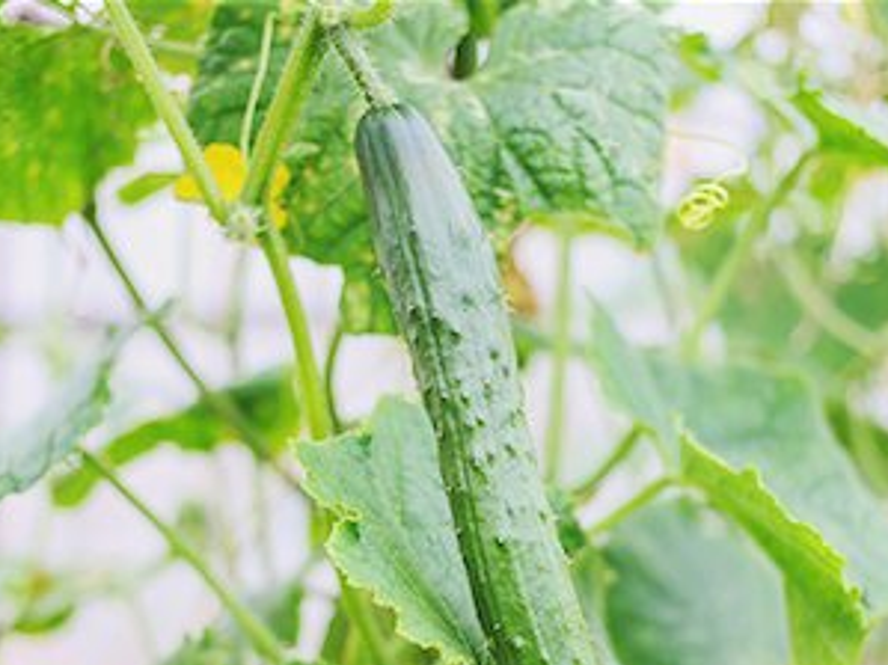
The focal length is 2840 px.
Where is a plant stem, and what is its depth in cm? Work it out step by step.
Pixel: (173, 342)
Edge pixels: (84, 212), (262, 458)
Span in the image = √((262 - 84)² + (458 - 212)²) = 304 px
Physical span ≈ 10.5 cm
Distance from the camera = focal length · physical span / span in the image = 2840 · 10.5 / 304 = 98.1 cm
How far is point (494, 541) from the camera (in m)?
0.714
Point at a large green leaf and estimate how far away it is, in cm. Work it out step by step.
Pixel: (773, 488)
Edge pixels: (601, 313), (886, 613)
Span in the image = √((886 - 601)² + (613 - 313)²) = 414 px
Physical span ≈ 14.2 cm
Distance from the camera = focal length · physical span / span in the image = 2840 · 14.2 / 414 = 97.4 cm
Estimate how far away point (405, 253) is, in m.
0.733
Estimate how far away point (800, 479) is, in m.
1.017
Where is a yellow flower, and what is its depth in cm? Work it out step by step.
Pixel: (236, 179)
Edge pixels: (179, 176), (283, 194)
Span in the image = √((283 - 179)² + (194 - 176)²) = 106 px
Physical span ≈ 3.2 cm
Distance from the camera = focal length · physical span / span in the image = 2840 · 3.2 / 106 = 85.7 cm
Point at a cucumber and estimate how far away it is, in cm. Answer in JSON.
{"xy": [488, 461], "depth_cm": 72.1}
